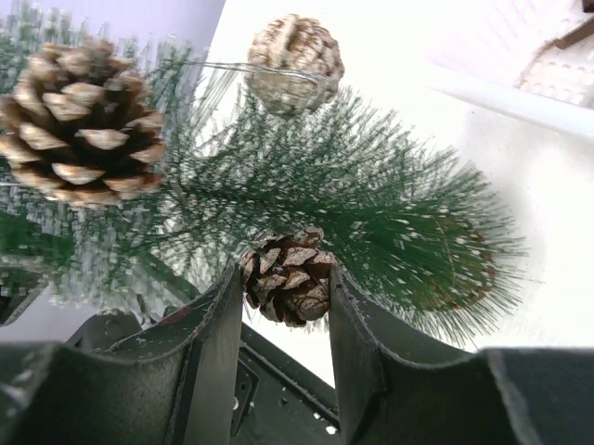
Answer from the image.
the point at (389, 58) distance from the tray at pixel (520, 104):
22 cm
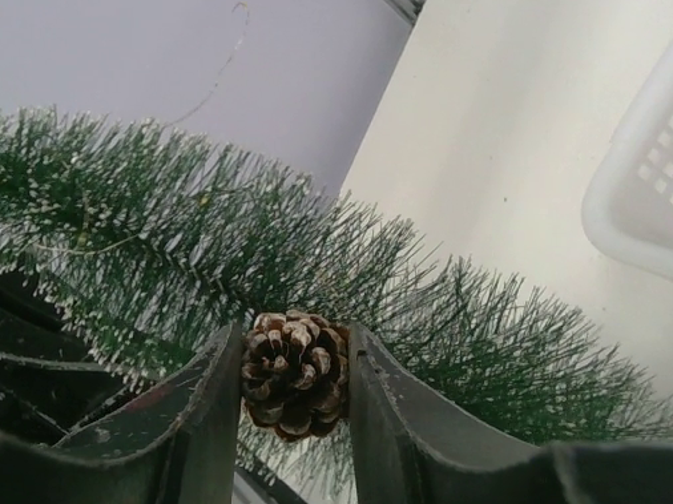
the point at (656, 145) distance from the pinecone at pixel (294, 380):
26 cm
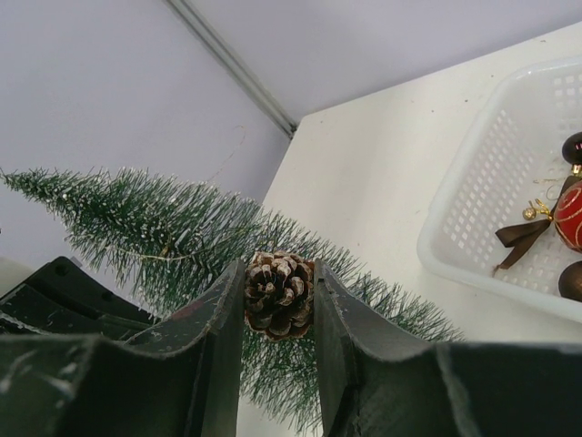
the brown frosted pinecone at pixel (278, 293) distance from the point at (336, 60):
70 cm
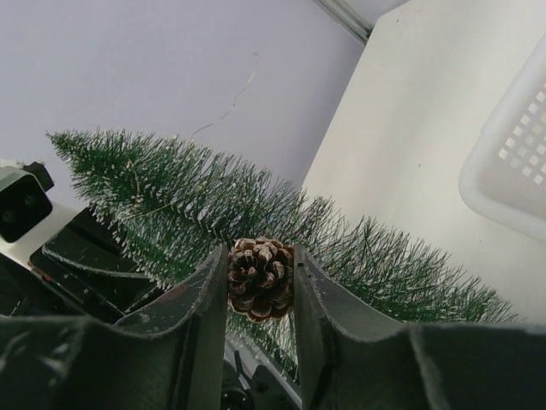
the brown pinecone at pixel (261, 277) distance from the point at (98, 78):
61 cm
